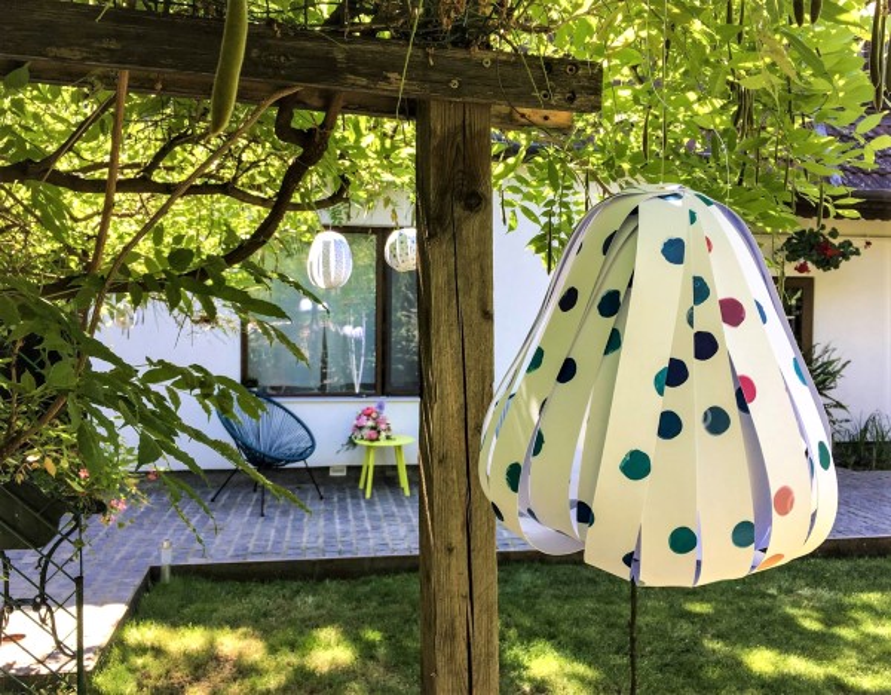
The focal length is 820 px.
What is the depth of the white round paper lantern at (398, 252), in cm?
538.3
